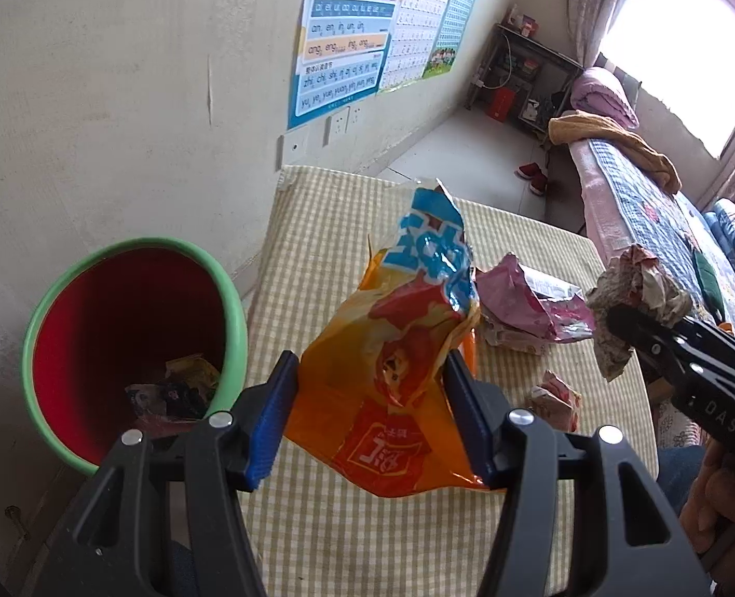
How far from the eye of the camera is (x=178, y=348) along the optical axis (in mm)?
407

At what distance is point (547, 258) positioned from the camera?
0.435 metres

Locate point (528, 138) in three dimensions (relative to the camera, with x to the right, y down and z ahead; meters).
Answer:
(1.217, -1.188, 1.962)

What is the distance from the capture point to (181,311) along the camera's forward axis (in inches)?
14.06

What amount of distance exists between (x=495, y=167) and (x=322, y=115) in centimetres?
120.8

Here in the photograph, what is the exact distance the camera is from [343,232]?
373 millimetres

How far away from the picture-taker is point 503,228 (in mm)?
449

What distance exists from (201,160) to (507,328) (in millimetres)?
501

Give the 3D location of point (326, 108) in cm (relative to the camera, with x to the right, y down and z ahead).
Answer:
(-9.8, -44.7, 65.4)

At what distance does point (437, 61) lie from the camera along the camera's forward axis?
1.054 m

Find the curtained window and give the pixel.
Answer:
[685, 39]

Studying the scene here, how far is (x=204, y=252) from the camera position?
10.70 inches

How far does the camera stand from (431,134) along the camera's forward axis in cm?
155.3

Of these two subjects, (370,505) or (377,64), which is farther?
(377,64)

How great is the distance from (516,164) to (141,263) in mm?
1890

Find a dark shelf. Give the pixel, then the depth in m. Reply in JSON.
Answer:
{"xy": [525, 81], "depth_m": 1.784}

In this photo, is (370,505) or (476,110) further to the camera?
(476,110)

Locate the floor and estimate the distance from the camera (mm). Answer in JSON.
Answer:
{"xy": [457, 153], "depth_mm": 1504}

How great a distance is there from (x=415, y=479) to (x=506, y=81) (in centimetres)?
245.1

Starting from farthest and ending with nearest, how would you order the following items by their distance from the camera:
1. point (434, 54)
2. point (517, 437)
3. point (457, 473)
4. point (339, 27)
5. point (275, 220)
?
point (434, 54), point (339, 27), point (275, 220), point (457, 473), point (517, 437)
